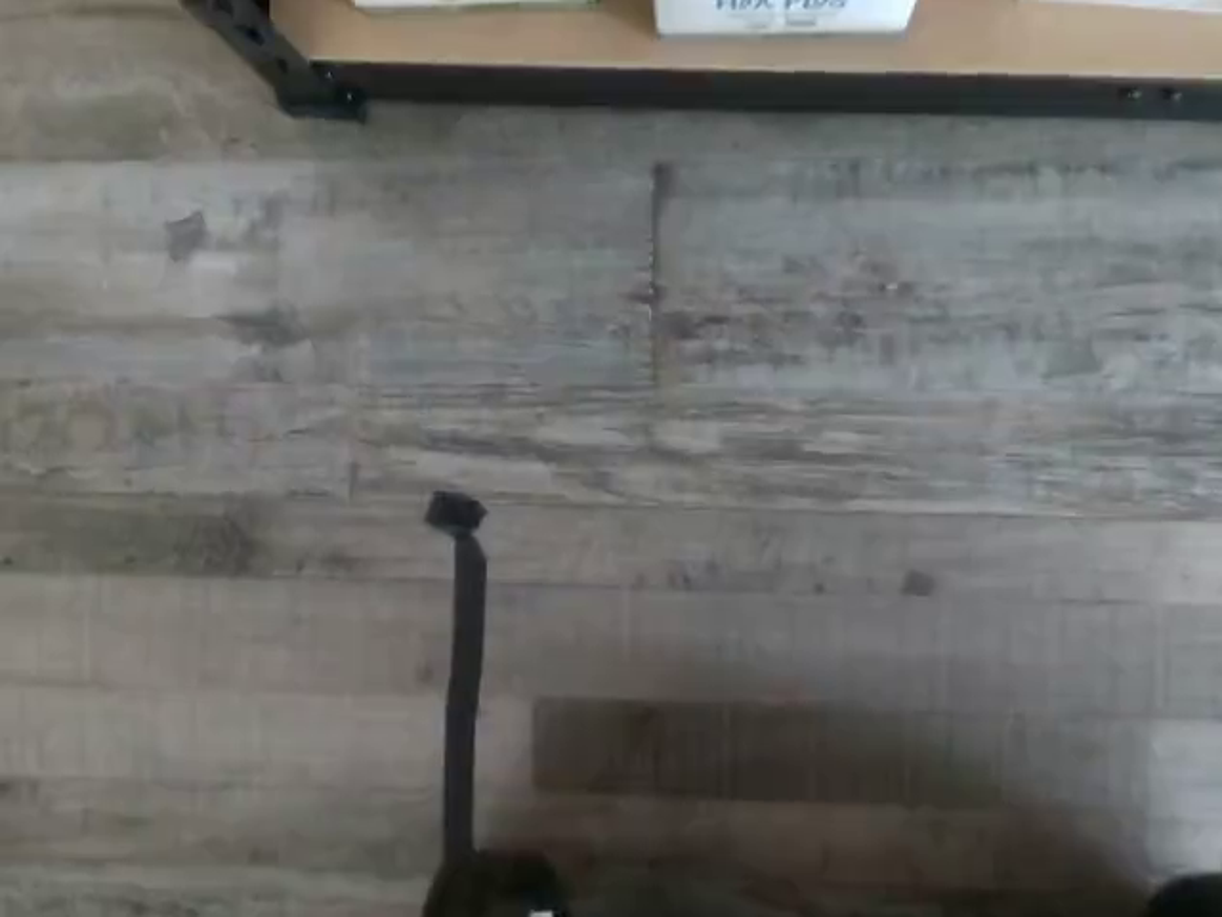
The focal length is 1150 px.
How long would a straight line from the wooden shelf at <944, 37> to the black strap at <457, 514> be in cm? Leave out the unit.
37.3
